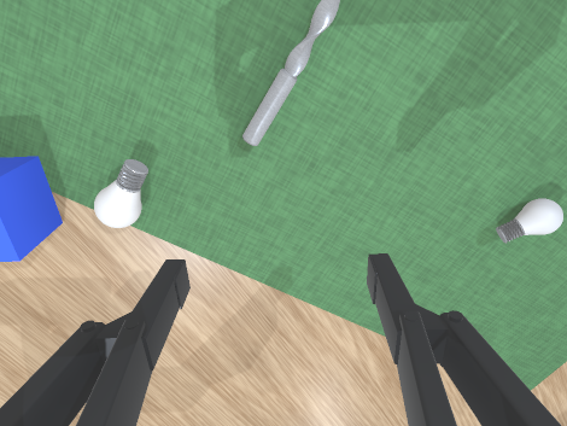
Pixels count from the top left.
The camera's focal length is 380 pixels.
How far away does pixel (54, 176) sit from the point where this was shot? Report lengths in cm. 23.8 centimeters
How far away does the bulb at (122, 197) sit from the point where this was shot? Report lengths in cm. 22.0 centimeters
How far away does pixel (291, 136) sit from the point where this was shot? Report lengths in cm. 22.4 centimeters
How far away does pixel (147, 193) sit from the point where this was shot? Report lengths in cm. 24.2 centimeters
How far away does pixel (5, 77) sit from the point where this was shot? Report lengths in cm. 21.3 centimeters
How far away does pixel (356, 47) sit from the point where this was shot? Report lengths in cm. 20.3 centimeters
